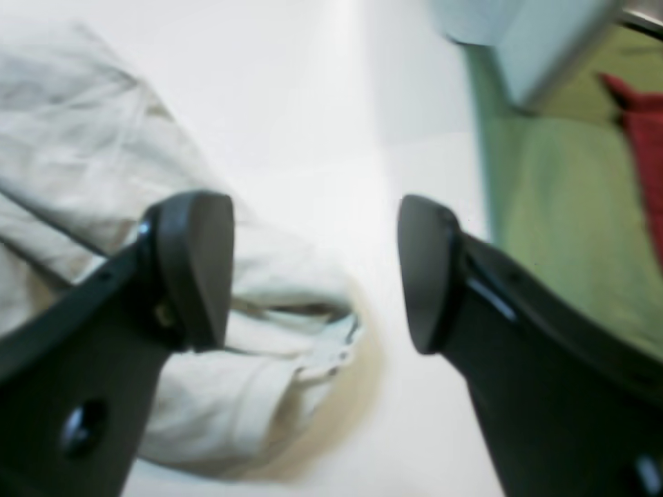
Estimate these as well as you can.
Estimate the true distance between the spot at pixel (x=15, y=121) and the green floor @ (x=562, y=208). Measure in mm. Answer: I'd say 430 millimeters.
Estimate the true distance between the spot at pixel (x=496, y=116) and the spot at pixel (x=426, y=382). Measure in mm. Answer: I'd say 289 millimeters.
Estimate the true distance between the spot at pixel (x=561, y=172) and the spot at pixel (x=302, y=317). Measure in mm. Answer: I'd say 305 millimeters.
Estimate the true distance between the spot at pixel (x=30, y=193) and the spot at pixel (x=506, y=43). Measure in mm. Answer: I'd say 475 millimeters.
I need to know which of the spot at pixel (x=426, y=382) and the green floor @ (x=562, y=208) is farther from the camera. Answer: Looks like the green floor @ (x=562, y=208).
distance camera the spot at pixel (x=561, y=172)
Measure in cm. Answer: 38.5 centimeters.
